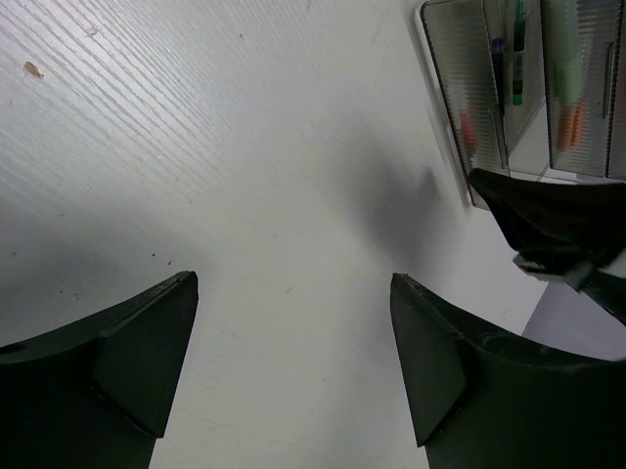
far object the spot at pixel <94, 187> vs the spot at pixel <343, 174> - the spot at pixel <343, 174>
depth of the orange marker at <572, 125> - 36.2 cm
the spot at pixel <34, 84> vs the spot at pixel <381, 24> farther - the spot at pixel <381, 24>
farther one between the spot at pixel <272, 334> and the spot at pixel <465, 179> - the spot at pixel <465, 179>
the spot at pixel <495, 126> depth from viewpoint - 32.7 cm
the orange marker at <572, 125> distance from the spot at pixel <272, 334> - 34.1 cm
